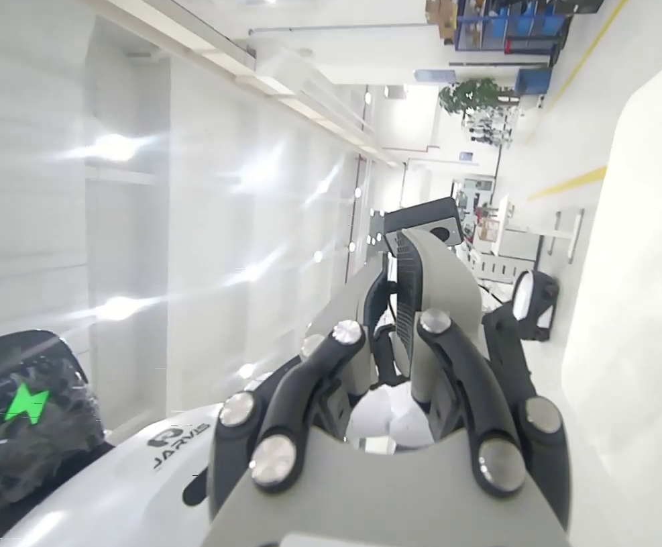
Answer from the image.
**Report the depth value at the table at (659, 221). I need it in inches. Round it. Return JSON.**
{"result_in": 12}

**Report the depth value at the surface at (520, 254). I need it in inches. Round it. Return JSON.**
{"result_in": 133}

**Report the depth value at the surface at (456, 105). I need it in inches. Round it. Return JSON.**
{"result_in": 195}

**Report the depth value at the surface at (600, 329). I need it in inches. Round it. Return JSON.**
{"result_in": 16}

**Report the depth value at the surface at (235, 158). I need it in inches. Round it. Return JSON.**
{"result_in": 210}

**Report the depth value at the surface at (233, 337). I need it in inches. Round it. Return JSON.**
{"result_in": 229}

